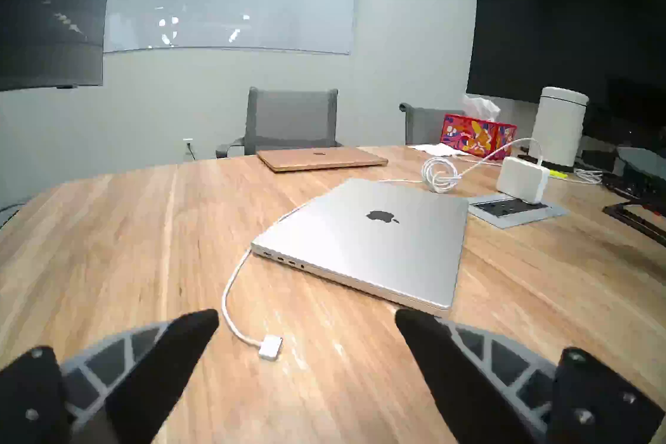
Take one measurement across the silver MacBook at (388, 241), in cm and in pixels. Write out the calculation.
True size ≈ 21.8 cm
Opposite edges: (285, 218), (459, 258)
Size in the image = √((459 − 285)² + (258 − 218)²) = 179 px
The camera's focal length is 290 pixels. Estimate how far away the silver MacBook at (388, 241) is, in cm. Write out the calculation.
Depth = focal length × true size / size in the image = 290 × 21.8 / 179 = 35.3 cm
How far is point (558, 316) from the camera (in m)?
0.249
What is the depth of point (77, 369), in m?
0.061
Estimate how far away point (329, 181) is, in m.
0.597
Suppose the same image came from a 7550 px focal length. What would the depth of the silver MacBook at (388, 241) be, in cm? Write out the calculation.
Depth = focal length × true size / size in the image = 7550 × 21.8 / 179 = 919.5 cm
